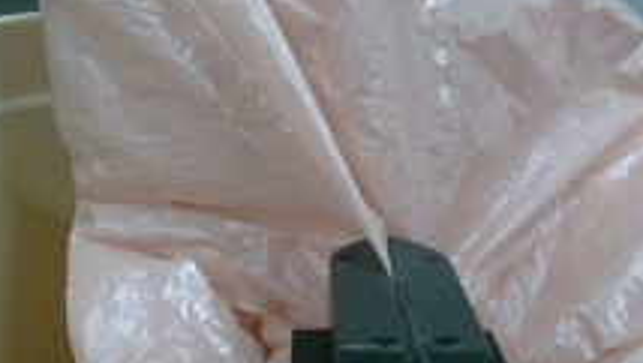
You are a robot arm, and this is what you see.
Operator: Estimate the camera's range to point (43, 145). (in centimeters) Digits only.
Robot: 17.7
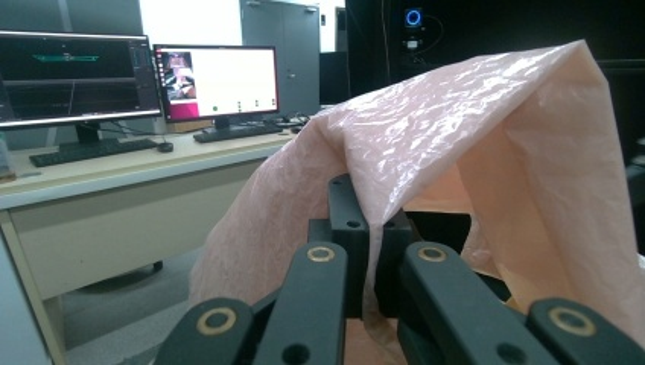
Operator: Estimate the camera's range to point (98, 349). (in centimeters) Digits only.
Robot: 130.0
